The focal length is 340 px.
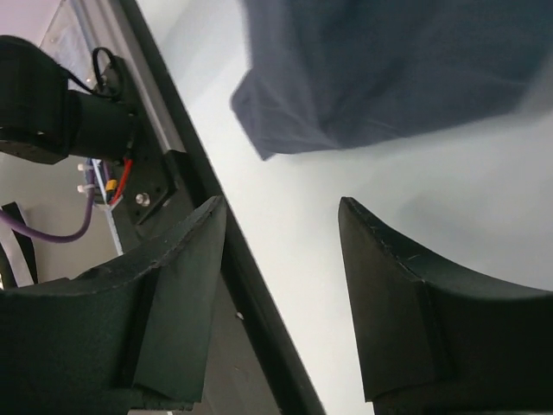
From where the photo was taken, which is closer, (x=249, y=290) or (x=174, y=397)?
(x=174, y=397)

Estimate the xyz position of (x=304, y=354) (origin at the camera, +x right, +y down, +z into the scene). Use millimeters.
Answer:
(13, 108, 242)

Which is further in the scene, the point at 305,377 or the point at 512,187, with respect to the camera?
the point at 305,377

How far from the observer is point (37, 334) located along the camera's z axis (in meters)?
0.04

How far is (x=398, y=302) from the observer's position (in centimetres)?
8.3

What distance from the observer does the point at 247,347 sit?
0.26 meters

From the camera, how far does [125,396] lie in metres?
0.07

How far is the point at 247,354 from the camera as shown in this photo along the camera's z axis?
263 mm

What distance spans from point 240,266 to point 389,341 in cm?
20.4

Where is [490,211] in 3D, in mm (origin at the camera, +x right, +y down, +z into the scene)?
(108, 4, 181)

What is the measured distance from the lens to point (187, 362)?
10.1 cm

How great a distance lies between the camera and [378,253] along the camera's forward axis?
0.10 m

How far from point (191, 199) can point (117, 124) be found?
0.333 ft

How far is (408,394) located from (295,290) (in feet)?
0.58

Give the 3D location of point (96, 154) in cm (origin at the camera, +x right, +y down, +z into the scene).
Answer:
(-17.5, -4.5, 30.8)

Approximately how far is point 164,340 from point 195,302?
22mm

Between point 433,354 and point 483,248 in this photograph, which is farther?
point 483,248

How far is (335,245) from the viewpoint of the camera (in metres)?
0.23

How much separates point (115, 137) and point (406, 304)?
0.31 m

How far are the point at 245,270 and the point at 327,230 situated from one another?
8.3 cm

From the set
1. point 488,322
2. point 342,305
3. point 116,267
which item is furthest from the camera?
point 342,305

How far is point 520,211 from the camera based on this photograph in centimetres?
17.2

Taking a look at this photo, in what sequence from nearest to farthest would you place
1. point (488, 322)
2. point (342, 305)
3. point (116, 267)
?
point (488, 322) → point (116, 267) → point (342, 305)
